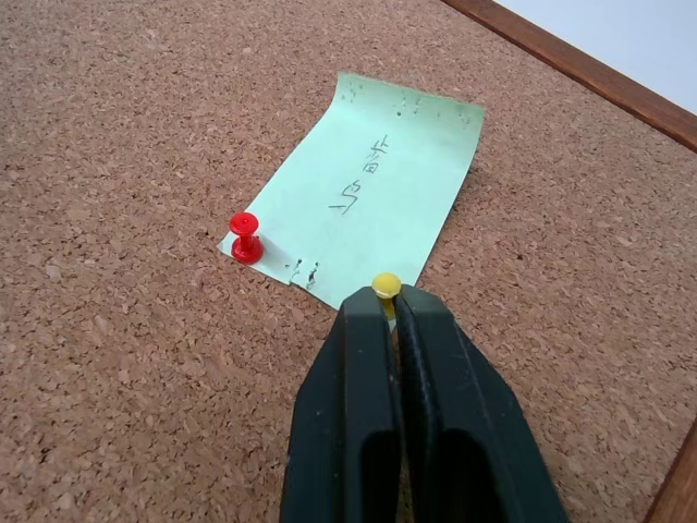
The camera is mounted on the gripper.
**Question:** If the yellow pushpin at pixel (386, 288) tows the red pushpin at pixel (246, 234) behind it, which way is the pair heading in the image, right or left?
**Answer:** right

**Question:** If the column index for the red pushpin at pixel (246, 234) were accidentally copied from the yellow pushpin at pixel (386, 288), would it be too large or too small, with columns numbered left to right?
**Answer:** too large

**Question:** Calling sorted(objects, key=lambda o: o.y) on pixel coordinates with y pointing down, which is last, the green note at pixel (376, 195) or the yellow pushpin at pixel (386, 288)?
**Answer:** the yellow pushpin

